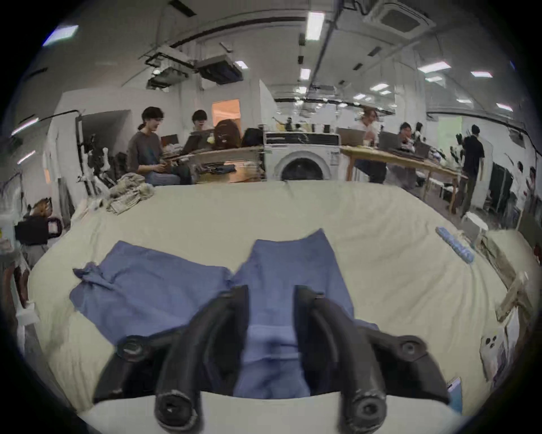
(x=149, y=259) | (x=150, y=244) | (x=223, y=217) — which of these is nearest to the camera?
(x=149, y=259)

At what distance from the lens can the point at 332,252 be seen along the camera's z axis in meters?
0.307

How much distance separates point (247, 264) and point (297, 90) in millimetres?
8048

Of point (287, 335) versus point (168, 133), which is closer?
point (287, 335)

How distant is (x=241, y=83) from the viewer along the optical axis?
4.478 m

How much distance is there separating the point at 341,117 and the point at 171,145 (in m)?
7.118

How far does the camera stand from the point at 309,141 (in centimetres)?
109.0

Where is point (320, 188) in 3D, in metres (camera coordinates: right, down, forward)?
(0.238, -0.141, 0.742)

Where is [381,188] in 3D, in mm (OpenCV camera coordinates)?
(618, -158, 749)

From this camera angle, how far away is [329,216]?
49.0cm

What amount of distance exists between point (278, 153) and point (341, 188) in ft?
2.036

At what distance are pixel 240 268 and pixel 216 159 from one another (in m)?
1.309

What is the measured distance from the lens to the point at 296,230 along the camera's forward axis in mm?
426

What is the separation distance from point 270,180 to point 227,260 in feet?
3.400

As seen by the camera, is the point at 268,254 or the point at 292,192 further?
the point at 292,192

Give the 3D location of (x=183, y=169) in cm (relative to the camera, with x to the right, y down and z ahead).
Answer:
(-95.6, -52.1, 153.3)

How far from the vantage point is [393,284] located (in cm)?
24.0

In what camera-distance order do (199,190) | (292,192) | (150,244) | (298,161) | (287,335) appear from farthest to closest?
(298,161)
(199,190)
(292,192)
(150,244)
(287,335)

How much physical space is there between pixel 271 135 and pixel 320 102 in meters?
7.095

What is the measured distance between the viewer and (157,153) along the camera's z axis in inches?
54.60

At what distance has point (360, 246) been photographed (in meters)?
0.350

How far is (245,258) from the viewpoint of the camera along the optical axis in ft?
1.115

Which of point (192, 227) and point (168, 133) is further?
point (168, 133)
